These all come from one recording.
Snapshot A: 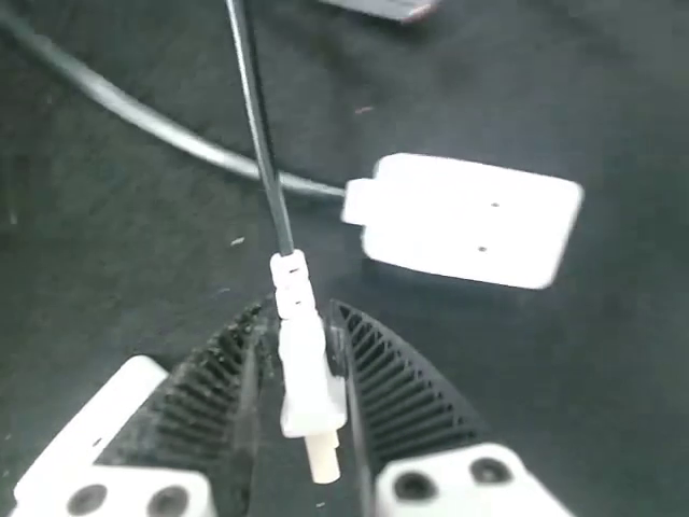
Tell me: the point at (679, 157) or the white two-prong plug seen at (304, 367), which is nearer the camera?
the white two-prong plug seen at (304, 367)
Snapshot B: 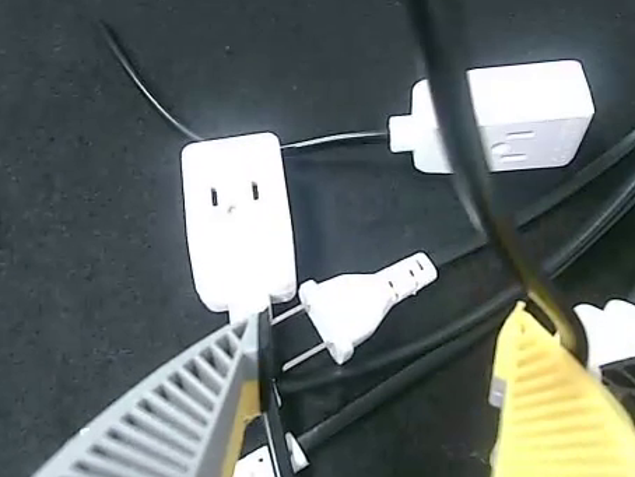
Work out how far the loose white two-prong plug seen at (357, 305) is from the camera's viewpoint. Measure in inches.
approximately 6.9 inches
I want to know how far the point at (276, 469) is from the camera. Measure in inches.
approximately 6.3 inches
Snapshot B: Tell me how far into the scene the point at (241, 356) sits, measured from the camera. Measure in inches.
approximately 4.1 inches
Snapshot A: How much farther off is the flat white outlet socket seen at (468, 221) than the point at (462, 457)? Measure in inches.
approximately 2.0 inches
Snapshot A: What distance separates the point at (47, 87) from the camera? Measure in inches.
approximately 5.1 inches
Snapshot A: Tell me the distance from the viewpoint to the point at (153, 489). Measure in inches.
approximately 2.8 inches
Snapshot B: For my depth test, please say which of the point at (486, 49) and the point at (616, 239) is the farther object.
the point at (486, 49)
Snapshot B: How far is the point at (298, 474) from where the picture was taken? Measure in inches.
approximately 6.6 inches
